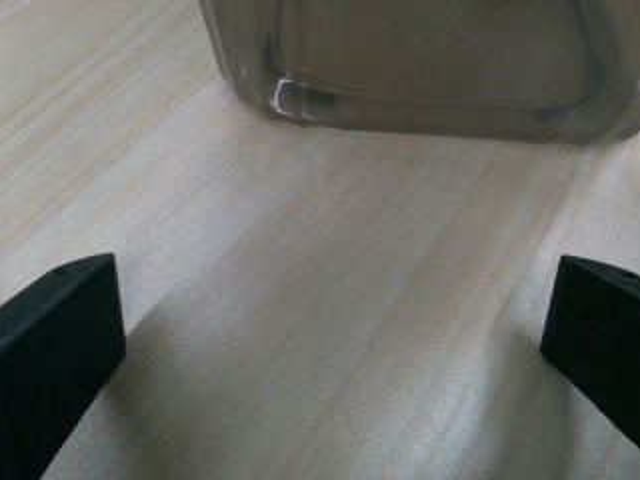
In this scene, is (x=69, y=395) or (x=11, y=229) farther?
(x=11, y=229)

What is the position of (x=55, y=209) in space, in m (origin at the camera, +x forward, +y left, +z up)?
(0.109, 0.070, 0.008)

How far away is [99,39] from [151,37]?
17 millimetres

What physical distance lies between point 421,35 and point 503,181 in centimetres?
6.2

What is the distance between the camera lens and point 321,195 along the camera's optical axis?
11.6cm

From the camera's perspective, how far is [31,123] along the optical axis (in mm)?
122

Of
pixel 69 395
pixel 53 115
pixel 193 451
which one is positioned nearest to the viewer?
pixel 69 395

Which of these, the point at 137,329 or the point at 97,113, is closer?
the point at 137,329

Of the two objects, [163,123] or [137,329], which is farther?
[163,123]

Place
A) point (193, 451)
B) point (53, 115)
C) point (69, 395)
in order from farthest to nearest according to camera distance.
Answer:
point (53, 115) > point (193, 451) > point (69, 395)

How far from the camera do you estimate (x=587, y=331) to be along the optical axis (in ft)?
0.254

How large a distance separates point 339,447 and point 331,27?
0.130 m

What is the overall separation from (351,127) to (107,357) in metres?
0.089

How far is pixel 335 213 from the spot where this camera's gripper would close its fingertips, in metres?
0.014

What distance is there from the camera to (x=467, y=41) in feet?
0.486

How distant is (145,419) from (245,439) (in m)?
0.021

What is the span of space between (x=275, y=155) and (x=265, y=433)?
0.072m

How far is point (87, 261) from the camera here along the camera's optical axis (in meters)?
0.078

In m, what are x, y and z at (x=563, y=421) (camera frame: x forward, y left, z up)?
(0.094, -0.051, -0.038)

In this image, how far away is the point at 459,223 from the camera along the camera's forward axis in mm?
115

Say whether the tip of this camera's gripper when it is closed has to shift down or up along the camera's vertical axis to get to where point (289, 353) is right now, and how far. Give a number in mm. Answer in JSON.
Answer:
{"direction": "down", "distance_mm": 19}

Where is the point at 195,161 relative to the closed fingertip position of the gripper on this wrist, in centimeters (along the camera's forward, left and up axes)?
(0.6, 3.8, 2.9)

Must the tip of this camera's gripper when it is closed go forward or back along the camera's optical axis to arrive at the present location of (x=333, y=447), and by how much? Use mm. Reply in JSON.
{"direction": "back", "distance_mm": 25}

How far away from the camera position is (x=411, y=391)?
0.310 feet

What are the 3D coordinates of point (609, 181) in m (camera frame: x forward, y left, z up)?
(0.124, -0.079, 0.016)

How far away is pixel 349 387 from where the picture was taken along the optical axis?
0.309 ft

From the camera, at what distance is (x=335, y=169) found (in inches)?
4.73
